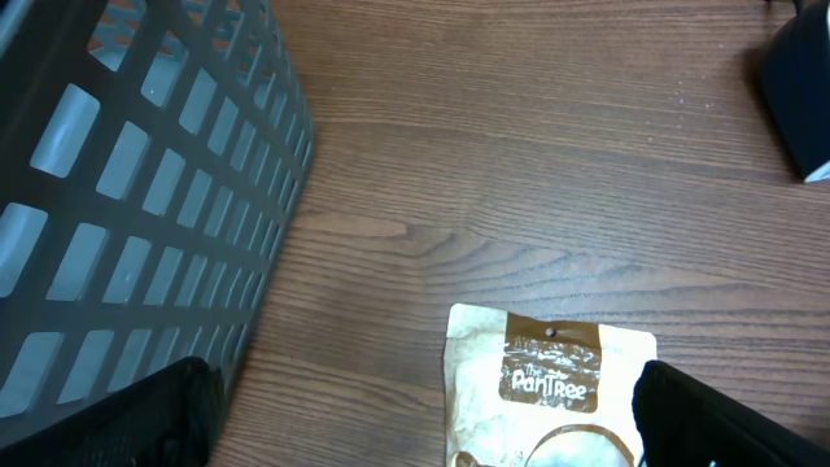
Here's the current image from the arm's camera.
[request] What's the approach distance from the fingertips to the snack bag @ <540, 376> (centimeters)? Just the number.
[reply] 16.6
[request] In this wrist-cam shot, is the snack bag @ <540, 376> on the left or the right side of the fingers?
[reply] right
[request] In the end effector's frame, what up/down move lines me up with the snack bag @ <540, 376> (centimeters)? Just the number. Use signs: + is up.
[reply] -16.3
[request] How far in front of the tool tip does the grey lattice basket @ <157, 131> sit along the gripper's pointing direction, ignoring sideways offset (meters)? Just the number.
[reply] 0.094
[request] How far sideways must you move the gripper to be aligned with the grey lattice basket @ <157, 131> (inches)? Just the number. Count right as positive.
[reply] -4.0
